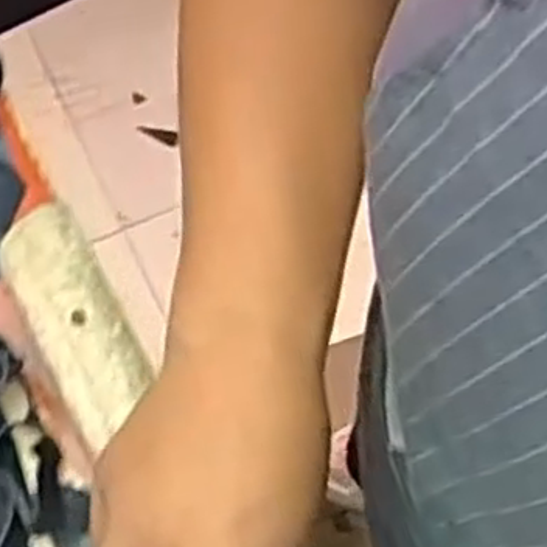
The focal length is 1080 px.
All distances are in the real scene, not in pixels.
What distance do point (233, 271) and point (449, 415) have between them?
0.362 feet

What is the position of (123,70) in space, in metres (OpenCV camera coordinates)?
(-0.242, -0.325, 1.741)

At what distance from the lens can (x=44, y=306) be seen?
466 millimetres

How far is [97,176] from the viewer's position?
5.644ft

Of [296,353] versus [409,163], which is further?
[296,353]

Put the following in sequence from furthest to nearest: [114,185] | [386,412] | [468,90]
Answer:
1. [114,185]
2. [386,412]
3. [468,90]

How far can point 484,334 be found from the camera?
27.9cm

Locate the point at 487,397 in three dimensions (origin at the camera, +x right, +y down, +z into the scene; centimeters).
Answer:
(5.5, 3.2, 28.6)

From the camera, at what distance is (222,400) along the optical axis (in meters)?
0.378

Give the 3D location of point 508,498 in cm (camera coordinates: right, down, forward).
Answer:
(6.3, 6.1, 29.6)

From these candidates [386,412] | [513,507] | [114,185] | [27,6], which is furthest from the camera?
[114,185]

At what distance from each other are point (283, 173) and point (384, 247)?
0.088m

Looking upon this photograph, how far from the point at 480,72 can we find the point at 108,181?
1.494 metres

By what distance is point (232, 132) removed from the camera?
1.265ft

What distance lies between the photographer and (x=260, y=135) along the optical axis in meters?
0.385

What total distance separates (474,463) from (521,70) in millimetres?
112

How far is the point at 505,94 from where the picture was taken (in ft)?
0.842

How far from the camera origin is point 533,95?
250 millimetres

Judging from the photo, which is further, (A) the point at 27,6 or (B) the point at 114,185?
(B) the point at 114,185

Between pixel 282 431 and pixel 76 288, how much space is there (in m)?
0.134

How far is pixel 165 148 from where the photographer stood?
1722 mm

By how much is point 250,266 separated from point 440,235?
0.383 ft

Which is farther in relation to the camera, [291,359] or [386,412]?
[386,412]
